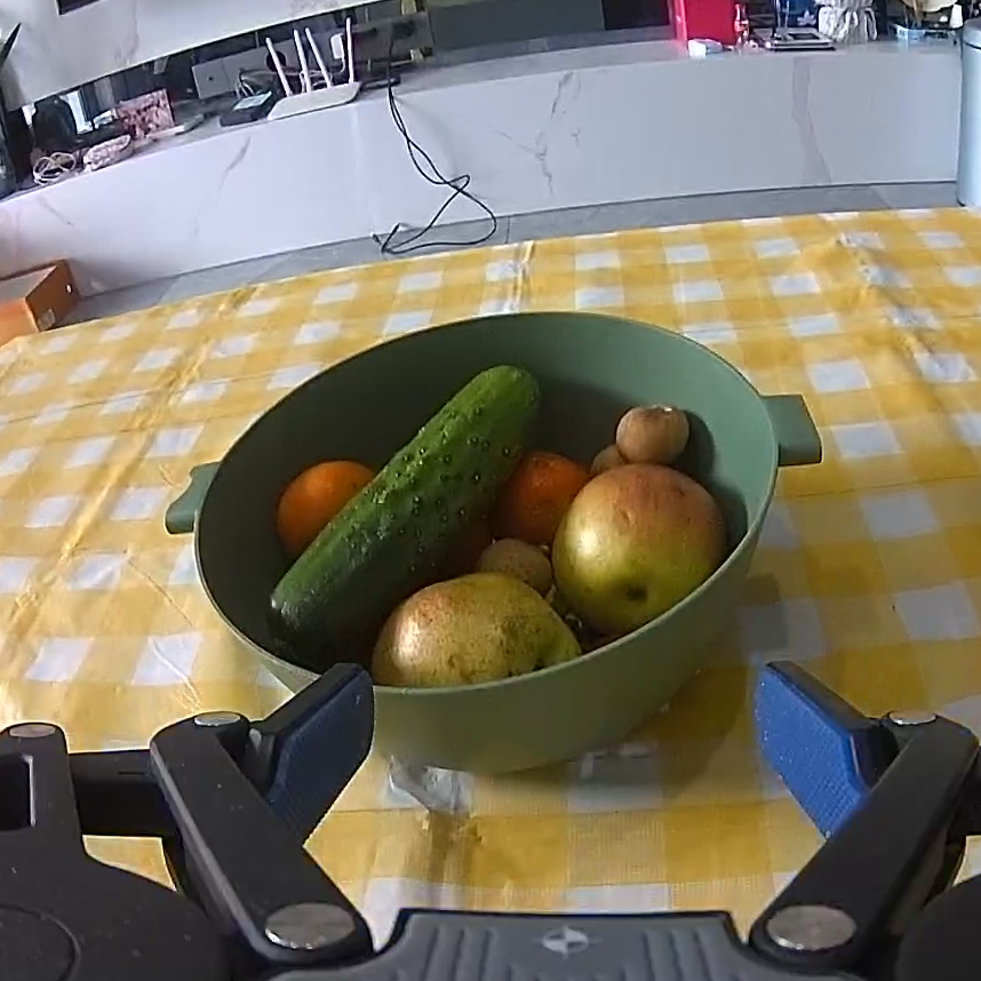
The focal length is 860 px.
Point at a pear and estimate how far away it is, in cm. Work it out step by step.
Location: (475, 633)
Endpoints: (374, 649), (556, 612)
Size in the image = √((556 − 374)² + (649 − 612)²) = 186 px
Real size ≈ 5.7 cm
Depth = focal length × real size / size in the image = 860 × 5.7 / 186 = 26.4 cm
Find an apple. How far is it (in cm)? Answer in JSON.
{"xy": [640, 548], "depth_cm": 27.6}
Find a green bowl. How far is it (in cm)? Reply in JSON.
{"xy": [286, 445], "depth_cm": 32.7}
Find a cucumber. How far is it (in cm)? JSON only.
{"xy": [406, 502], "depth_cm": 28.0}
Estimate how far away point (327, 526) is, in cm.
27.5
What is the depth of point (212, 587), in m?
0.251
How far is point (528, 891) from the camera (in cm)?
24.0
